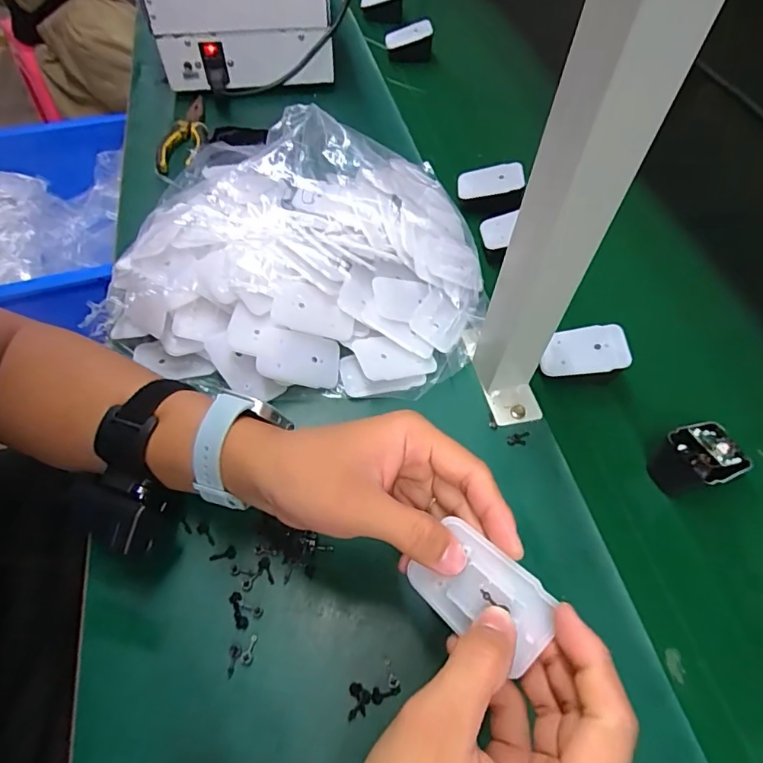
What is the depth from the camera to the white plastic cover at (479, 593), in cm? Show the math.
Opposite edges: (409, 562), (533, 664)
True size across the line of sight: about 7.6 cm
Apparent size = sqrt((533 - 409)^2 + (664 - 562)^2) = 161 px
Focal length: about 500 px
Depth = focal length * true size / apparent size = 500 * 7.6 / 161 = 23.6 cm
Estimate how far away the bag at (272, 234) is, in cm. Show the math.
Opposite edges: (109, 285), (483, 285)
True size across the line of sight: about 34.4 cm
Apparent size = 483 - 109 = 374 px
Depth = focal length * true size / apparent size = 500 * 34.4 / 374 = 46.0 cm
